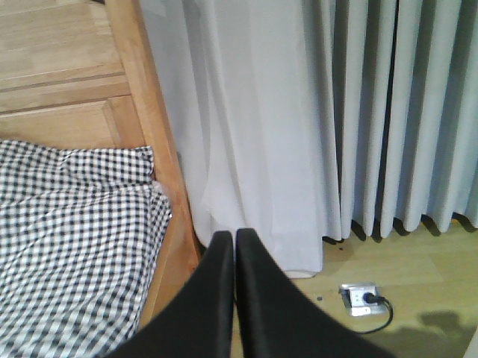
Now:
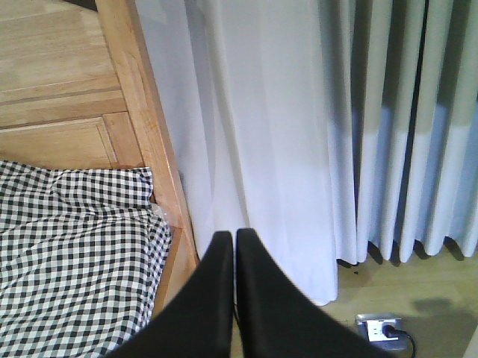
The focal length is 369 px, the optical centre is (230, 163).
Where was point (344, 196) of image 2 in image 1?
[329, 176]
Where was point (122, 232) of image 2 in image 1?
[127, 202]
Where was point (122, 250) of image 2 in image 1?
[128, 217]
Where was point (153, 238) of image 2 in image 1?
[154, 209]
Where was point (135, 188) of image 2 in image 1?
[137, 165]
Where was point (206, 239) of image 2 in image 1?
[202, 217]
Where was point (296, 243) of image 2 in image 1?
[284, 218]
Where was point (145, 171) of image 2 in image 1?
[146, 150]
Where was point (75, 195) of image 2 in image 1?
[83, 172]
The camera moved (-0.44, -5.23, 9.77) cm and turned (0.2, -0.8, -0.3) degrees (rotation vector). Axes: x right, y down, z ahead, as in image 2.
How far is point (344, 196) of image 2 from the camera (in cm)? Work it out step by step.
In image 1: (329, 176)
Lens distortion: small
With the camera's turn undone = (329, 176) rotated by (-0.2, 0.8, 0.3) degrees = (334, 178)
Shift in y = 178 - 196 = -18 px
Pixels from centre = 178 - 163 = 15 px
Depth = (focal length * move down - pixels from centre * move ahead) / shift = (369 * (-5.23) - 15 * 9.77) / (-18) = (-1929.87 - 146.55) / (-18) = -2076.42 / (-18) = 115.4 cm
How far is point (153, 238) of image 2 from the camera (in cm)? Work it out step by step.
In image 1: (154, 209)
Lens distortion: small
With the camera's turn undone = (154, 209) rotated by (-0.2, 0.8, 0.3) degrees = (159, 210)
Shift in y = 210 - 238 = -28 px
Pixels from centre = 210 - 163 = 47 px
Depth = (focal length * move down - pixels from centre * move ahead) / shift = (369 * (-5.23) - 47 * 9.77) / (-28) = (-1929.87 - 459.19) / (-28) = -2389.06 / (-28) = 85.3 cm
